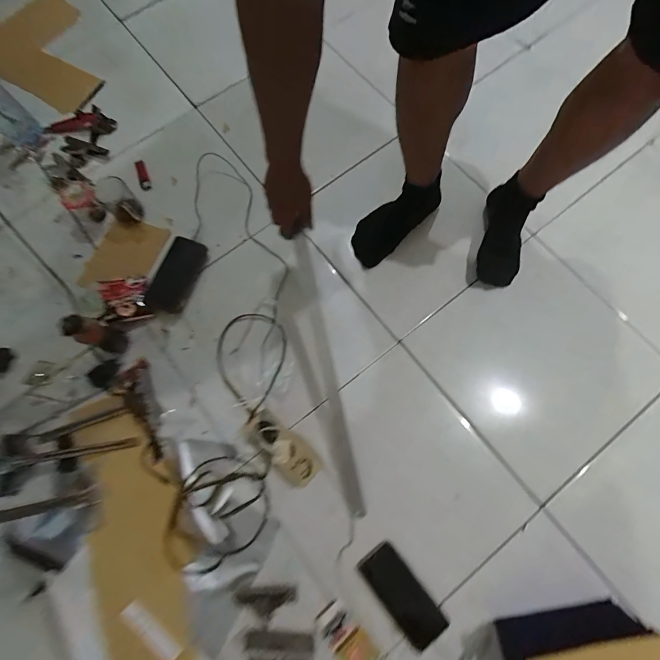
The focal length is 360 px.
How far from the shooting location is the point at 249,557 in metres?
0.651

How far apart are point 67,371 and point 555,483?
1018 millimetres

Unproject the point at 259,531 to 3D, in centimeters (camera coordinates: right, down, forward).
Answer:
(-13.1, 37.3, 66.2)

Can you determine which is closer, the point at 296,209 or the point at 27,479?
the point at 296,209

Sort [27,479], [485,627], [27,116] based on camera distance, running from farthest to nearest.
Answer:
[27,116]
[27,479]
[485,627]

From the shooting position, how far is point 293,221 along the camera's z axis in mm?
636

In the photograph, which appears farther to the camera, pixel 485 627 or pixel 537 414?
pixel 537 414

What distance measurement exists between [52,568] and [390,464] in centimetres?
64.9

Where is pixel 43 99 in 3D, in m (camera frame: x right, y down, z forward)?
(-0.814, -0.656, 1.019)

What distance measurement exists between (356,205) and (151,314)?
1.668 feet

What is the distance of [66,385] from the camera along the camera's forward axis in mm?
768

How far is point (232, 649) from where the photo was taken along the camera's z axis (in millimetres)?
617

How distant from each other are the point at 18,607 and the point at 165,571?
0.243 m

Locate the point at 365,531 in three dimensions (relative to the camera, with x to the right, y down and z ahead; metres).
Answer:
(0.065, 0.371, 0.660)

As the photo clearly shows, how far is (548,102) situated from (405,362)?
35.67 inches

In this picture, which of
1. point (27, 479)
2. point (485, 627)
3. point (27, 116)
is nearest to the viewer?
point (485, 627)

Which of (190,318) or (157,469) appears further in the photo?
(190,318)

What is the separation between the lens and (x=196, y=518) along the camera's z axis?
2.186ft

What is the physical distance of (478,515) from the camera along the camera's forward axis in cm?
67.3

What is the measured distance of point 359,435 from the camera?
0.708 metres

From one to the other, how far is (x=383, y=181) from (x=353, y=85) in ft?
0.809

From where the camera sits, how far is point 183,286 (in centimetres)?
79.3

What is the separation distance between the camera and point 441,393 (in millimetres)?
763
